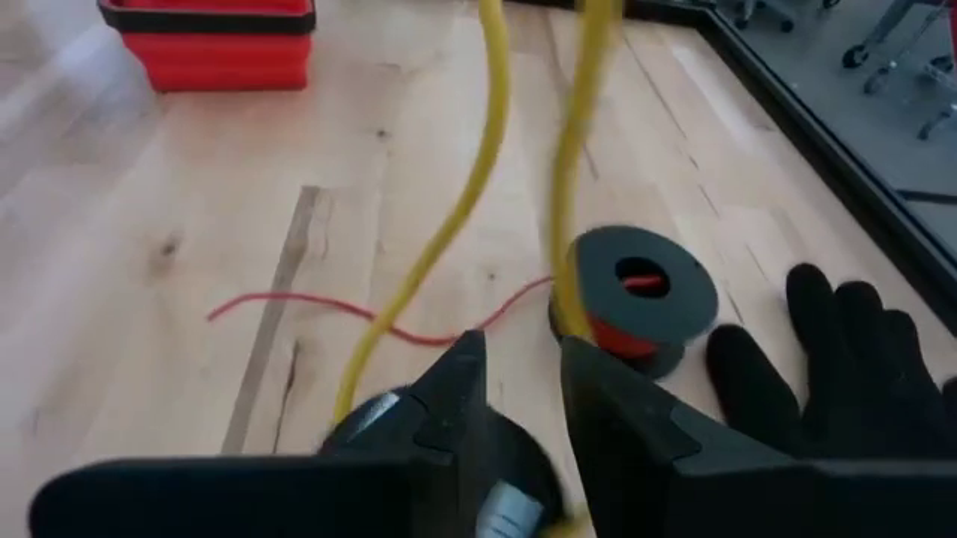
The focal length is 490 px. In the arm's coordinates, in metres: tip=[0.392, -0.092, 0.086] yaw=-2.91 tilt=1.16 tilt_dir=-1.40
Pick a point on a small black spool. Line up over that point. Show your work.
Small black spool: pixel (649, 316)
Spot straight below the gripper: (473, 503)
Gap right in the picture: about 0.066 m
Gap up in the picture: about 0.065 m
Picture right, in the arm's axes = (cos(yaw), sin(yaw)) = (cos(-2.91), sin(-2.91)) = (-0.973, -0.230)
Picture up, in the arm's axes = (-sin(yaw), cos(yaw)) = (0.230, -0.973)
Move = gap right * picture right + gap up * picture up = 0.066 * (-0.973, -0.230) + 0.065 * (0.230, -0.973) = (-0.049, -0.078) m
Goal = tip + move = (0.392, -0.092) + (-0.049, -0.078) = (0.343, -0.170) m
Distance to move = sqrt((-0.049)^2 + (-0.078)^2) = 0.092 m
Lined up already (within 0.02 m)? 0.092 >= 0.02, so no
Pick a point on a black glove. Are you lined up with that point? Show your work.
Black glove: pixel (878, 413)
Spot straight below the gripper: (473, 503)
Gap right in the picture: about 0.168 m
Gap up in the picture: about 0.040 m
Picture right, in the arm's axes = (cos(yaw), sin(yaw)) = (cos(-2.91), sin(-2.91)) = (-0.973, -0.230)
Picture up, in the arm's axes = (-sin(yaw), cos(yaw)) = (0.230, -0.973)
Move = gap right * picture right + gap up * picture up = 0.168 * (-0.973, -0.230) + 0.040 * (0.230, -0.973) = (-0.154, -0.078) m
Goal = tip + move = (0.392, -0.092) + (-0.154, -0.078) = (0.238, -0.170) m
Distance to move = sqrt((-0.154)^2 + (-0.078)^2) = 0.173 m
Lined up (within 0.02 m)? 0.173 >= 0.02, so no
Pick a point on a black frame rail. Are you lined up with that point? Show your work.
Black frame rail: pixel (912, 245)
Spot straight below the gripper: (473, 503)
Gap right in the picture: about 0.261 m
Gap up in the picture: about 0.155 m
Picture right, in the arm's axes = (cos(yaw), sin(yaw)) = (cos(-2.91), sin(-2.91)) = (-0.973, -0.230)
Picture up, in the arm's axes = (-sin(yaw), cos(yaw)) = (0.230, -0.973)
Move = gap right * picture right + gap up * picture up = 0.261 * (-0.973, -0.230) + 0.155 * (0.230, -0.973) = (-0.218, -0.211) m
Goal = tip + move = (0.392, -0.092) + (-0.218, -0.211) = (0.174, -0.303) m
Distance to move = sqrt((-0.218)^2 + (-0.211)^2) = 0.303 m
Lined up (within 0.02 m)? 0.303 >= 0.02, so no
